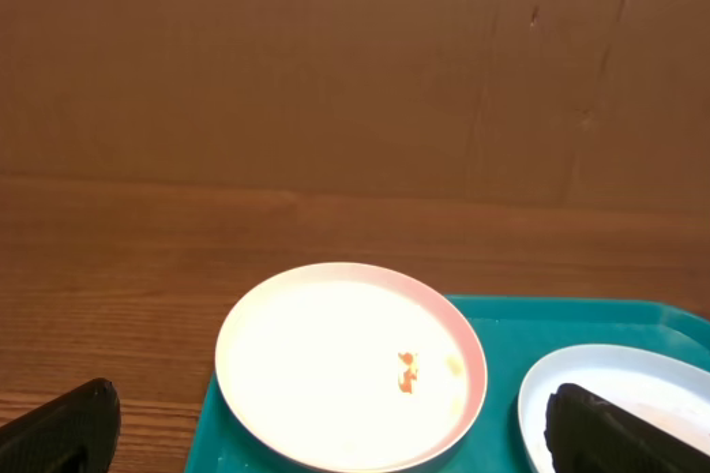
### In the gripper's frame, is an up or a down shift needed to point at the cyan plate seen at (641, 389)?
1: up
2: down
2: down

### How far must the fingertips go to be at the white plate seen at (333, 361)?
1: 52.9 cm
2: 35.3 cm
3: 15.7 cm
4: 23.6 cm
4: 23.6 cm

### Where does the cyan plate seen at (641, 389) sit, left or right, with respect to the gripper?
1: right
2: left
1: right

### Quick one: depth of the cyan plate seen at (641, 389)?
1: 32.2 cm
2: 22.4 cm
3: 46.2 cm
1: 32.2 cm

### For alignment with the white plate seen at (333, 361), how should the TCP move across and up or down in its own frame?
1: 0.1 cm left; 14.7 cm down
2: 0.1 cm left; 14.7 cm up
1: 0.1 cm left; 14.7 cm down

